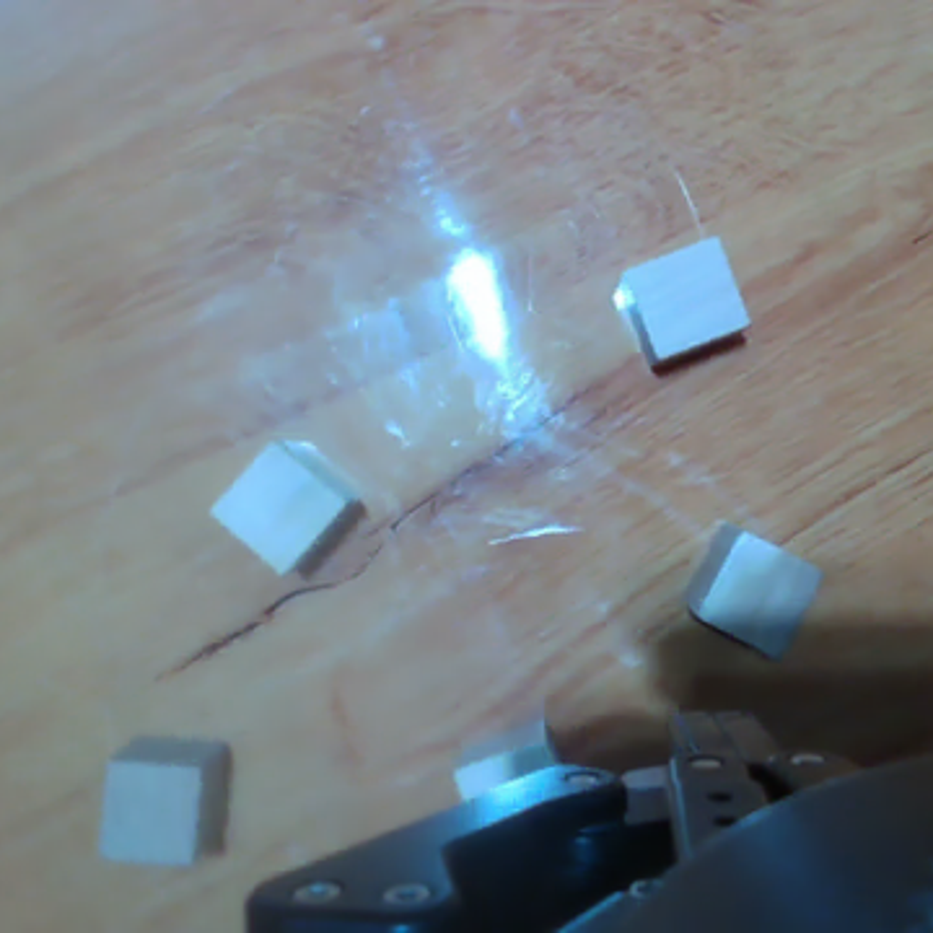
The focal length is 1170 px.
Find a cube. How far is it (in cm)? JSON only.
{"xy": [167, 773], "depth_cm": 35.4}
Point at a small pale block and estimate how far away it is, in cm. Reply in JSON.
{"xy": [677, 294], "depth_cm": 35.1}
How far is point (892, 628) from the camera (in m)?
0.381
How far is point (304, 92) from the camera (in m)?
0.383
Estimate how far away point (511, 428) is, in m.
0.383
